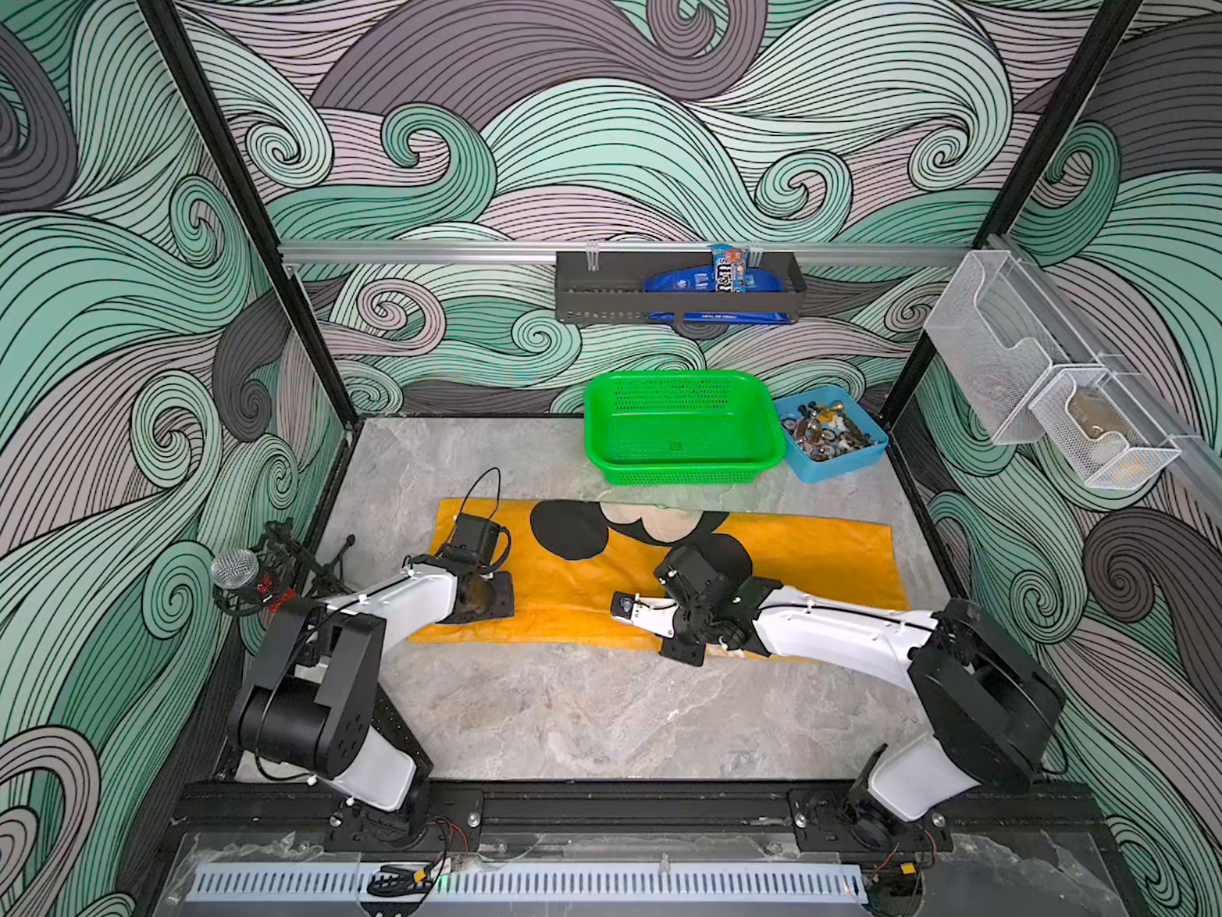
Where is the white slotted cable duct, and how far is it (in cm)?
(838, 883), 70.8 cm
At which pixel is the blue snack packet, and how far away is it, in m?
(730, 270), 0.915 m
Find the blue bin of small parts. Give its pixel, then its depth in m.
(828, 433), 1.199 m
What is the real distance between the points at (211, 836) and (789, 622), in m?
0.785
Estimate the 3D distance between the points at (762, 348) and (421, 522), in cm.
75.7
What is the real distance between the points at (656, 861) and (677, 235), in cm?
93.3
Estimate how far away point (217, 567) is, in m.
0.690
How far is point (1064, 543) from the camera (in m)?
0.819
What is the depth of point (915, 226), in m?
0.956
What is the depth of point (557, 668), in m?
0.884
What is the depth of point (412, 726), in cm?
83.0
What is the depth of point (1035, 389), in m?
0.740
